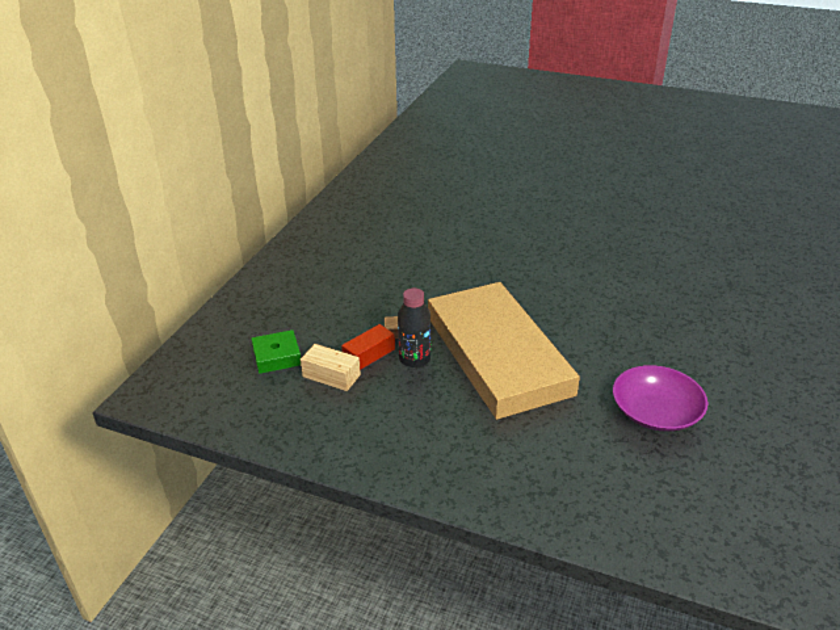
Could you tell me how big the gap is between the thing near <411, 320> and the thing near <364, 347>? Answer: Approximately 1.2 centimetres.
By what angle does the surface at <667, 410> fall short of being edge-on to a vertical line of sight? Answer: Approximately 90 degrees.
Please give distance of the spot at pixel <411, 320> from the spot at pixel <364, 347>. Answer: Approximately 9.1 centimetres.
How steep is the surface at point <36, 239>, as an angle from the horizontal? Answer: Approximately 90 degrees.
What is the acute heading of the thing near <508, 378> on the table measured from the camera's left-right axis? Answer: Approximately 68 degrees.
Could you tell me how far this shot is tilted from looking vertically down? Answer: Approximately 53 degrees.
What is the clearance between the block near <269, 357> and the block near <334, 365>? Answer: Approximately 1.6 centimetres.
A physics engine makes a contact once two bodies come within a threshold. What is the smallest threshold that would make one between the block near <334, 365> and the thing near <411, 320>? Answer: Approximately 6.6 centimetres.
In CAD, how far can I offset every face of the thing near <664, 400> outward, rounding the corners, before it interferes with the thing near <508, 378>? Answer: Approximately 4.8 centimetres.
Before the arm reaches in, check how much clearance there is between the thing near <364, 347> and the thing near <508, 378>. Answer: Approximately 7.7 centimetres.
